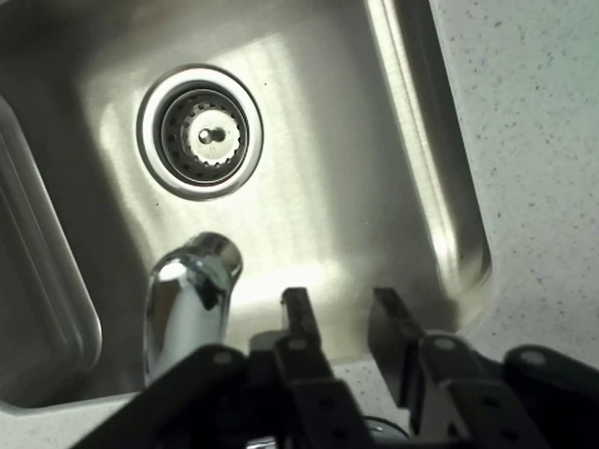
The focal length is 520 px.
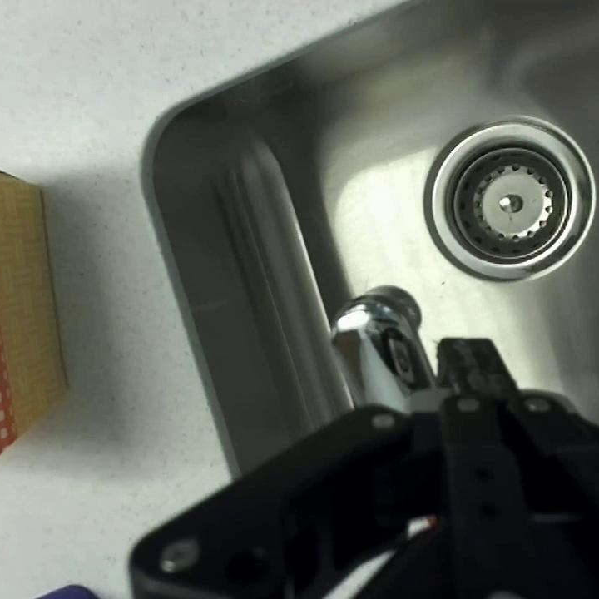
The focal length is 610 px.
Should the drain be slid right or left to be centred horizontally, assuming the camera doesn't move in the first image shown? right
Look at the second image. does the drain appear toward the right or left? right
